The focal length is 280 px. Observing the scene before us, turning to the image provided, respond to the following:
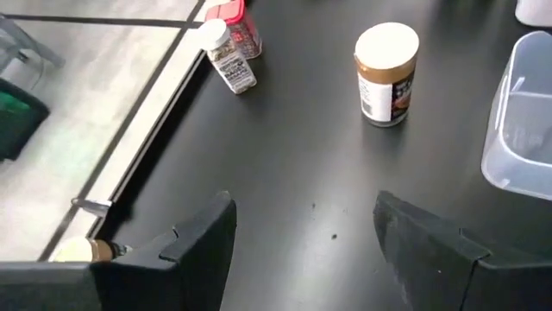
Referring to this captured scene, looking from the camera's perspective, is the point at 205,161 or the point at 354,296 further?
the point at 205,161

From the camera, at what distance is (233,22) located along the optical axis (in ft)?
1.404

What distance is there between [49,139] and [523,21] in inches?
109.34

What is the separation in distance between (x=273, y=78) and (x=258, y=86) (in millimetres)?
30

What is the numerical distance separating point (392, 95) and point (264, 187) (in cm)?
20.1

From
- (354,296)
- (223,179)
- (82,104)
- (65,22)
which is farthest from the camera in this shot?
(65,22)

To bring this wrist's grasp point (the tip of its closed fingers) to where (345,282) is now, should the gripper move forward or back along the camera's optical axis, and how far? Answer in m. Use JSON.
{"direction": "forward", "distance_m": 0.199}

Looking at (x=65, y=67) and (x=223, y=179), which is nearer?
(x=223, y=179)

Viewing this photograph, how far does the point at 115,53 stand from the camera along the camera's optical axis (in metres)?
2.373

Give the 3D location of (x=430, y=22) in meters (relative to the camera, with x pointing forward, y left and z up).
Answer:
(0.413, -0.227, 0.202)

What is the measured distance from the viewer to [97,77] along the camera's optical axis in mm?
2311

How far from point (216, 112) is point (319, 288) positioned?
0.315m

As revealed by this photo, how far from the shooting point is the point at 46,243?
171.1cm

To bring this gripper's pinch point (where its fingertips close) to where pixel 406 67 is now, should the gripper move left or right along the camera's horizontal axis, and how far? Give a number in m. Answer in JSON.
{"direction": "right", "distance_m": 0.116}

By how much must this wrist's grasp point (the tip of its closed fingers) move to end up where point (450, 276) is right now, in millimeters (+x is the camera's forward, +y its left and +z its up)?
(-44, -31, -9)

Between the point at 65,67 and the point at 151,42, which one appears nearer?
the point at 151,42

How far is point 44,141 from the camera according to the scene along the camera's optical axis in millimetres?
2174

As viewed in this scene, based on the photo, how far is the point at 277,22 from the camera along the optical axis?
522 mm

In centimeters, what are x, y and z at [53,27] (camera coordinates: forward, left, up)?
(299.2, 243.3, 141.8)

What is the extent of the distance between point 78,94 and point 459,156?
9.076ft

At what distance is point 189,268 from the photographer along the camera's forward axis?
0.063 meters

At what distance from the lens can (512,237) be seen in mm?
276

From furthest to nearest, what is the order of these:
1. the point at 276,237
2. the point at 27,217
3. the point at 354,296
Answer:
the point at 27,217, the point at 276,237, the point at 354,296

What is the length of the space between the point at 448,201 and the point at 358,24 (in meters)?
0.311

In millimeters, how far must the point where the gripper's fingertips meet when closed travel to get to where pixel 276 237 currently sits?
259

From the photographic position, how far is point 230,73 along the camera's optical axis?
16.88 inches

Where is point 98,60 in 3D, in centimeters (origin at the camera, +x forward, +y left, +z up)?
(242.0, 157.4, 86.0)
